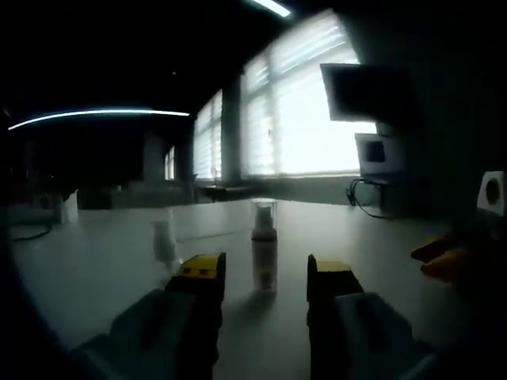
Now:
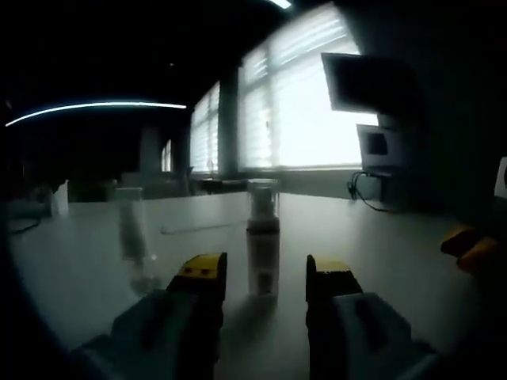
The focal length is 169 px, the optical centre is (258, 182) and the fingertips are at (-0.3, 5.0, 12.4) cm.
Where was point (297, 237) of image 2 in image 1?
[297, 241]
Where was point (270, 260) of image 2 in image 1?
[270, 262]
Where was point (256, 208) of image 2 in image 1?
[259, 222]
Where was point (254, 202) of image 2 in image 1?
[257, 216]
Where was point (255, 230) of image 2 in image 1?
[258, 239]
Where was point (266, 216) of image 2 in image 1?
[267, 228]
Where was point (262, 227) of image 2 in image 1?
[264, 237]
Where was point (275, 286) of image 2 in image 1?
[274, 283]
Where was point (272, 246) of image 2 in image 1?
[271, 251]
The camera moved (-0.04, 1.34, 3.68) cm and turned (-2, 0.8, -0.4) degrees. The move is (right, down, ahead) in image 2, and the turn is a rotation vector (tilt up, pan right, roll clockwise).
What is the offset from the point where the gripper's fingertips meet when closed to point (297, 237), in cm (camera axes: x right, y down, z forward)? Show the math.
Match in image 1: (297, 241)
Lens distortion: small
With the camera's turn undone = (297, 241) rotated by (2, -0.8, 0.4) degrees = (294, 235)
Disparity in x = 294 - 297 = -3 px, too small to triangulate
Depth by eye ≈ 31.7 cm
Right of the camera ≈ 7.8 cm
Down from the camera ≈ 11.0 cm
From the fingertips = (right, down, depth) - fingertips = (7.8, 11.0, 31.7) - (-0.3, 5.0, 12.4) = (8.1, 6.0, 19.3) cm
Between the fingers? no
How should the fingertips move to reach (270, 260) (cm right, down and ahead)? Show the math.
Match in image 1: (270, 262)
Lens distortion: small
With the camera's turn undone = (270, 262) rotated by (2, -0.8, 0.4) degrees = (267, 255)
Disparity in y = 255 - 260 = -5 px, too small to triangulate
Depth by eye ≈ 13.4 cm
Right of the camera ≈ 1.1 cm
Down from the camera ≈ 6.6 cm
From the fingertips = (right, down, depth) - fingertips = (1.1, 6.6, 13.4) - (-0.3, 5.0, 12.4) = (1.4, 1.6, 1.0) cm
Between the fingers? maybe
